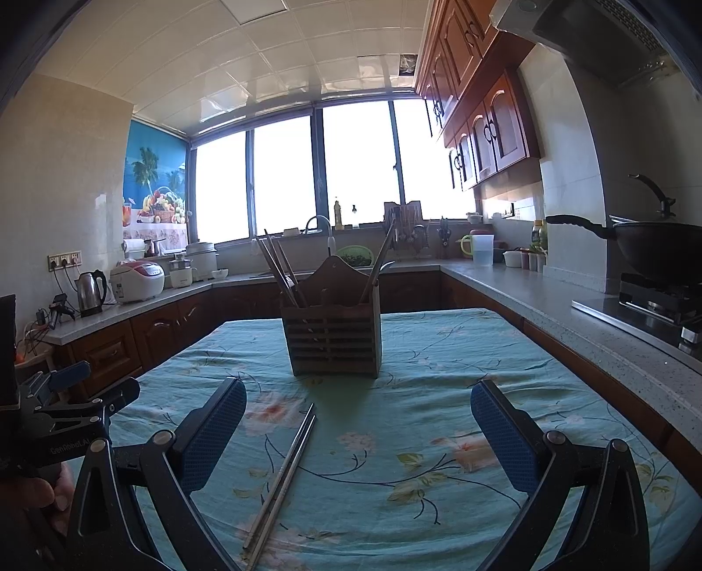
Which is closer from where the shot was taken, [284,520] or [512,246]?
[284,520]

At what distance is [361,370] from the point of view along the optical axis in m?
0.38

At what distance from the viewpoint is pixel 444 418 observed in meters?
0.26

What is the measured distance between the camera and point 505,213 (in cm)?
148.3

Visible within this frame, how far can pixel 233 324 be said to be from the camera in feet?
2.33

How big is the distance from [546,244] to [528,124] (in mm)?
539

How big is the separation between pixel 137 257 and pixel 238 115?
1460 millimetres

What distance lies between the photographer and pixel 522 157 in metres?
0.74

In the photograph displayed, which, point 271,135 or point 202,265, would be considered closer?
point 202,265

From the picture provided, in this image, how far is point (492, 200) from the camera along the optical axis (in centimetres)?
167.0

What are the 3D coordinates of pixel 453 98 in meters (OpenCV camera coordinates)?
(0.509, -1.050, 1.043)

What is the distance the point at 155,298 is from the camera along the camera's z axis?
109.8cm

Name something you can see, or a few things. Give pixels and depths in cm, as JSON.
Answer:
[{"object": "grey counter", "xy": [571, 303], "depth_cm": 43.7}]

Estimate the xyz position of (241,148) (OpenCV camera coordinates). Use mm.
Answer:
(-992, -1324, 1920)

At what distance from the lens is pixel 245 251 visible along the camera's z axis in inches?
76.39

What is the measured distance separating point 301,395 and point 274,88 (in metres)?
2.14

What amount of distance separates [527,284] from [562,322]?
36.0 cm

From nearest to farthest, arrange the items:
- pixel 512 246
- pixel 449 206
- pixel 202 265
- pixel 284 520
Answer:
pixel 284 520, pixel 512 246, pixel 202 265, pixel 449 206
